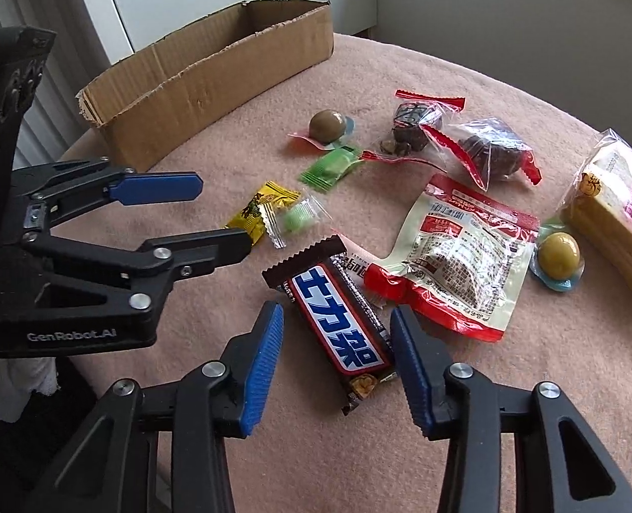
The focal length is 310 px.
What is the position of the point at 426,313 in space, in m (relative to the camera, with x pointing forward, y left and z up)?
(0.129, -0.048, -0.026)

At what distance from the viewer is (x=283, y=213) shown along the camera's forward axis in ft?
0.537

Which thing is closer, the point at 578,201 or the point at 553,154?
the point at 578,201

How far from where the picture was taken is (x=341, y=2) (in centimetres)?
50.9

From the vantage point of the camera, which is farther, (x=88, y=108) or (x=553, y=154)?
(x=88, y=108)

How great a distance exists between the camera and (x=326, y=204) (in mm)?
179

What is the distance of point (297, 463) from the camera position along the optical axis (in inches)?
4.38

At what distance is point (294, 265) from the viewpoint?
13.9cm

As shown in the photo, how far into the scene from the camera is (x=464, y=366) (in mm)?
76

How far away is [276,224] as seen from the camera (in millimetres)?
165

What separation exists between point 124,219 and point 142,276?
5.05 inches

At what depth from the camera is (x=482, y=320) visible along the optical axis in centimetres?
12.0

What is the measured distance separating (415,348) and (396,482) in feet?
0.226

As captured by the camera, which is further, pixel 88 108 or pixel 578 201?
pixel 88 108

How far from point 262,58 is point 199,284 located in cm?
19.5

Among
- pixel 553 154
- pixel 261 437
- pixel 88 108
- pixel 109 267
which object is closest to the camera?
pixel 109 267

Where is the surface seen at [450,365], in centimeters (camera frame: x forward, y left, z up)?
(7.7, -3.7, -3.1)

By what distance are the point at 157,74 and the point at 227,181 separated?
0.233 metres

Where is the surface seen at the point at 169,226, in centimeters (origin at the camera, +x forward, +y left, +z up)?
(18.5, 9.6, 1.8)

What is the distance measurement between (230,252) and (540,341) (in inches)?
6.18

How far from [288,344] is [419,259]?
0.238 feet

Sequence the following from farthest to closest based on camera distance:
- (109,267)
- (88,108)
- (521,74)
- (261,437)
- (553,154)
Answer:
(521,74) > (88,108) > (553,154) > (261,437) > (109,267)

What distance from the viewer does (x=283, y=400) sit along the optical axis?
126 mm
